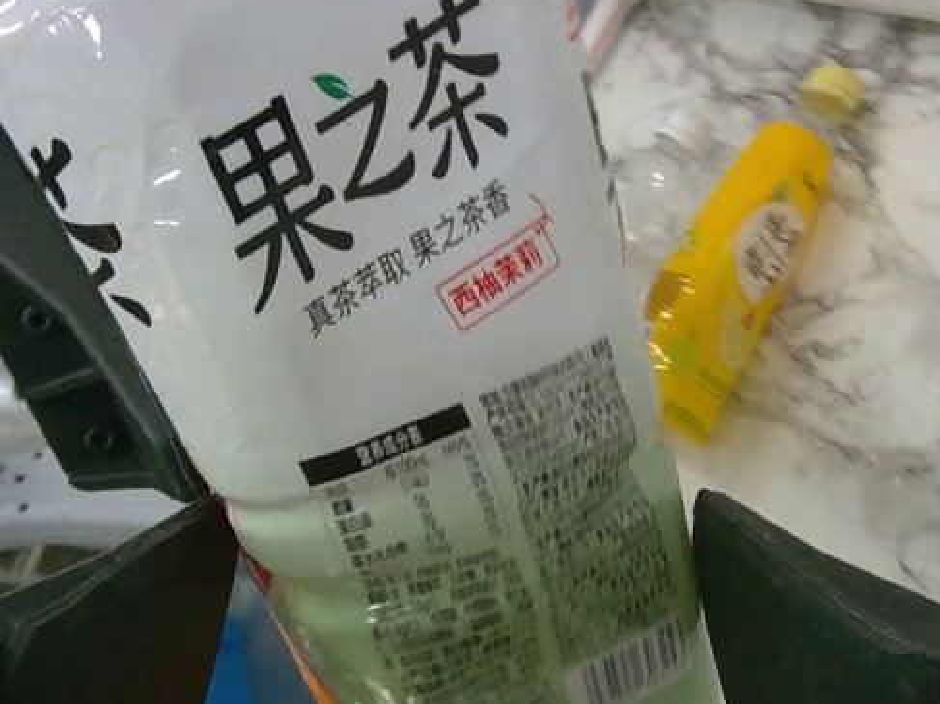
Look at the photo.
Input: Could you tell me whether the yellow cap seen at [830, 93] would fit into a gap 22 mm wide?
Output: No.
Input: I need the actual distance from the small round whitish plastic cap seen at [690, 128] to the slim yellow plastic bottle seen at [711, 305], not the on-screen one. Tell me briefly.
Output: roughly 203 mm
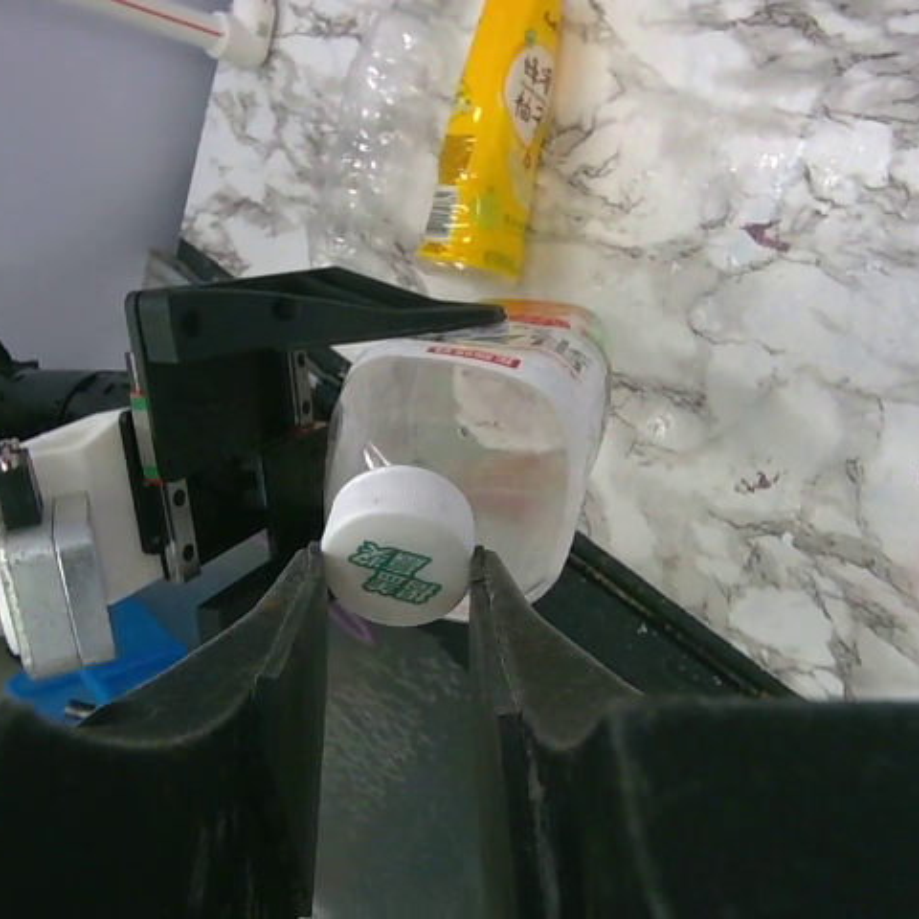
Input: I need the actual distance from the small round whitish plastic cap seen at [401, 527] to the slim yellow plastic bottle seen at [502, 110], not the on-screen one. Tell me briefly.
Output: roughly 354 mm
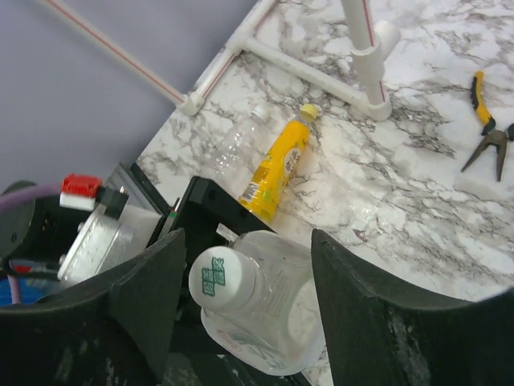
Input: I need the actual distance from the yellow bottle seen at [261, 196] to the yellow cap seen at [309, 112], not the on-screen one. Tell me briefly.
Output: roughly 174 mm
